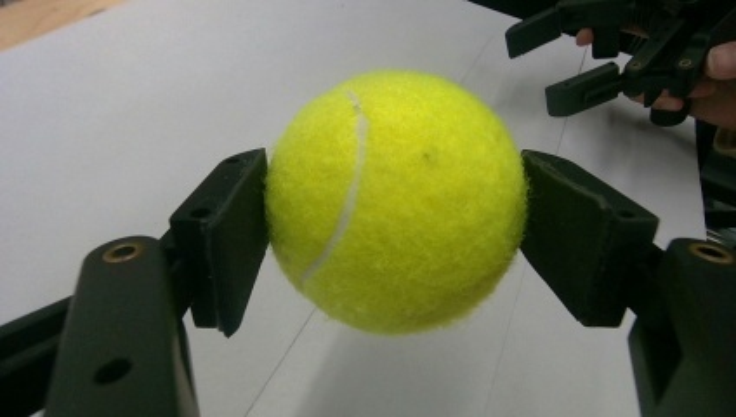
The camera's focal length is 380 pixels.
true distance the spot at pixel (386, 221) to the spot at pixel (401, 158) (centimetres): 1
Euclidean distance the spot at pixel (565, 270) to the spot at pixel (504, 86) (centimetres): 30
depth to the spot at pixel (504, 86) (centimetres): 34
